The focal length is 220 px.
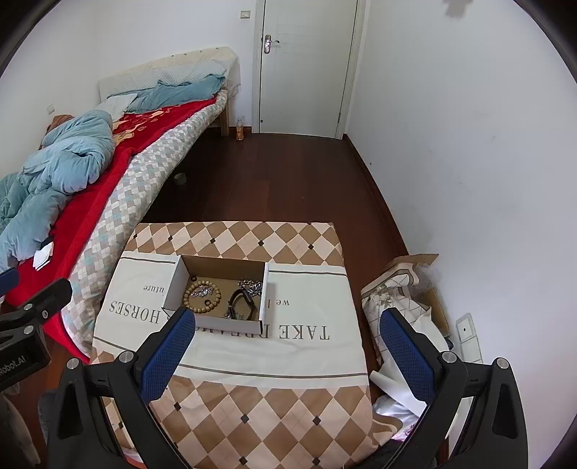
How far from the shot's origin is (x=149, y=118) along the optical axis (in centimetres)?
115.4

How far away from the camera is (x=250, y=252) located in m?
0.513

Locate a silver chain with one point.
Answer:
(252,286)

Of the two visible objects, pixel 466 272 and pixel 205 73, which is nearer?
pixel 466 272

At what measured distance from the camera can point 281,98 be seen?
1778 millimetres

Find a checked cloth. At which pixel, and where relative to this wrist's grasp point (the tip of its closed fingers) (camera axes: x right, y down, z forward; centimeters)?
[288, 360], offset (0.3, 17.0, 23.1)

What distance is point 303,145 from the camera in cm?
191.7

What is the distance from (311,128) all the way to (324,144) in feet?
0.784

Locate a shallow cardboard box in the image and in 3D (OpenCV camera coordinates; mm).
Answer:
(216, 326), at (-127, 147, 370)

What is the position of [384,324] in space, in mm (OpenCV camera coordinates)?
(51, 41, 103)

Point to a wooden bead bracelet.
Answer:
[202, 299]

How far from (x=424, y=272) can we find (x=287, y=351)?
2.203 ft

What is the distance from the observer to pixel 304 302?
0.441 m

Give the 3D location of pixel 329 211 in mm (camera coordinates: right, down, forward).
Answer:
(259, -202, 1323)

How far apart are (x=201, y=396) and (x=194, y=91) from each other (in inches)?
74.73

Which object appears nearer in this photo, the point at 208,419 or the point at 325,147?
the point at 208,419

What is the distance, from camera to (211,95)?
4.472ft

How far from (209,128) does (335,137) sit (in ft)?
4.338

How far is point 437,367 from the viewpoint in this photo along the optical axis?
5.9 centimetres

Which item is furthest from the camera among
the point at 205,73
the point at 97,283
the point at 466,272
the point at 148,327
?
the point at 205,73

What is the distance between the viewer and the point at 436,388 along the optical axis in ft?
0.176
